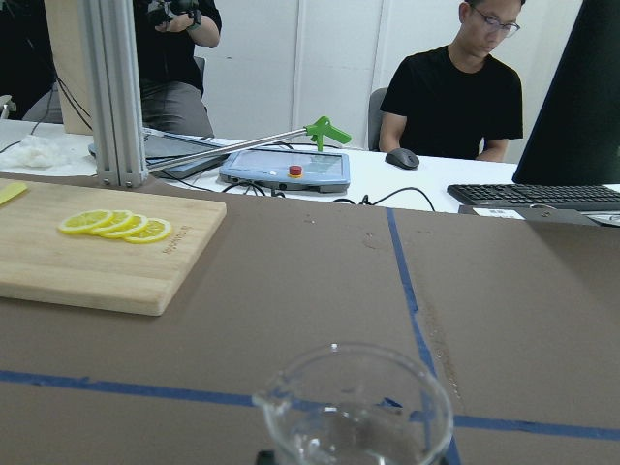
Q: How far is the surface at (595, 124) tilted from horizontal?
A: 84°
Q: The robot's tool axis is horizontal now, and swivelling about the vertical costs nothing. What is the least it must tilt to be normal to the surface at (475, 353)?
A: 90°
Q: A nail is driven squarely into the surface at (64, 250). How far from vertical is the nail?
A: 1°
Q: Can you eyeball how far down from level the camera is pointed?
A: 27°
